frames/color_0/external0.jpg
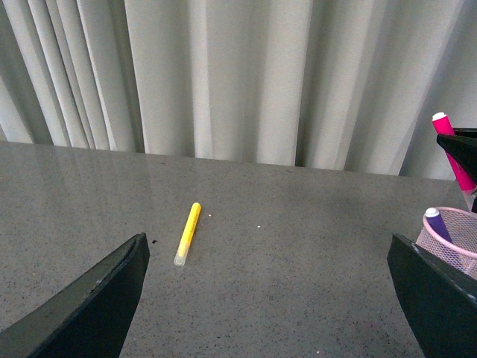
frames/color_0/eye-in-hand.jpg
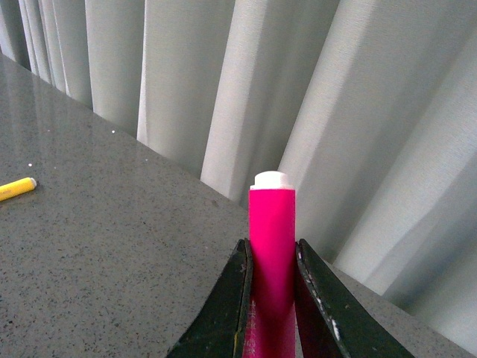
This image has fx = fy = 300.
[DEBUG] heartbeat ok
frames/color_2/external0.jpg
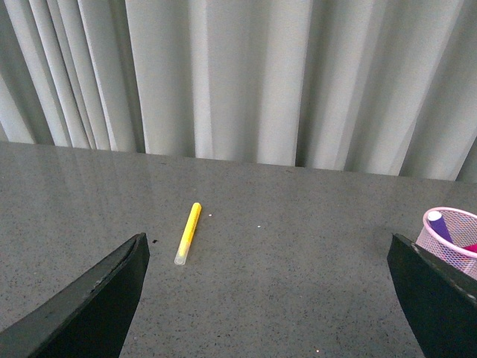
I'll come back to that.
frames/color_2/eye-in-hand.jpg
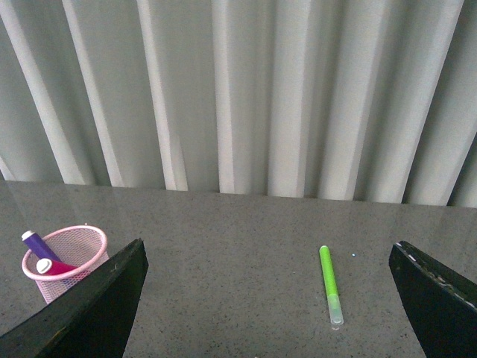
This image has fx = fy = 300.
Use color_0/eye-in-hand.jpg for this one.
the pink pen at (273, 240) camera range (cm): 9
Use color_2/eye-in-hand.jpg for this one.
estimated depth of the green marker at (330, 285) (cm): 41
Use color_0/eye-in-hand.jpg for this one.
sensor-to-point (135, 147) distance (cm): 52
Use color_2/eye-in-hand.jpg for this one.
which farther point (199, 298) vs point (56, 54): point (56, 54)
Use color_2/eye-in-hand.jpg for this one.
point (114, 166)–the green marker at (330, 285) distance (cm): 50
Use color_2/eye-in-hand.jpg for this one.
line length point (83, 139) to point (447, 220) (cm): 78
